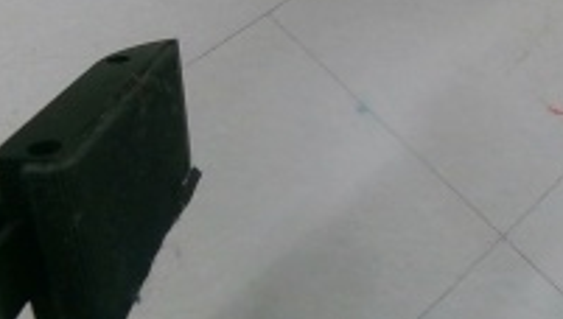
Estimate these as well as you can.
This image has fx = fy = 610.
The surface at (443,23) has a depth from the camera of 176 mm.
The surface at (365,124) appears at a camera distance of 162 mm.
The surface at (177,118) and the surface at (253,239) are 53 mm apart.
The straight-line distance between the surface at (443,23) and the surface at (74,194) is 131 mm.
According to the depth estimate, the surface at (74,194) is 75 mm from the camera.
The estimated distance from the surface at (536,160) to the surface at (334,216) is 56 mm.
